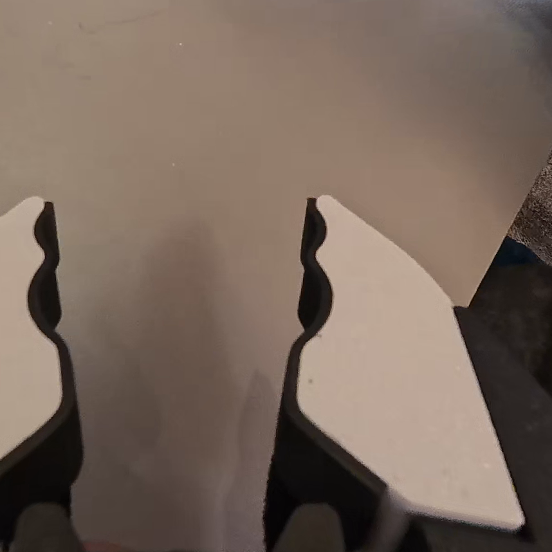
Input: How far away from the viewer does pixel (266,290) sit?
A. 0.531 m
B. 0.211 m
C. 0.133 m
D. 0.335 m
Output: B
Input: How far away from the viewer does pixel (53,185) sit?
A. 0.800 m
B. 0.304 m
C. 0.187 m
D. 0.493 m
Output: C
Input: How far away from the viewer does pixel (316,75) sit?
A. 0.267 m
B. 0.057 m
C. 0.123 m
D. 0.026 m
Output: A
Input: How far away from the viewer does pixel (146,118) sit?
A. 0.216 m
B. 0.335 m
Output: A
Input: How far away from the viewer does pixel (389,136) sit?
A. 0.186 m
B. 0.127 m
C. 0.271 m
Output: C
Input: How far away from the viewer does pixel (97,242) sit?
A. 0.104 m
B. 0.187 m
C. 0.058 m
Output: B
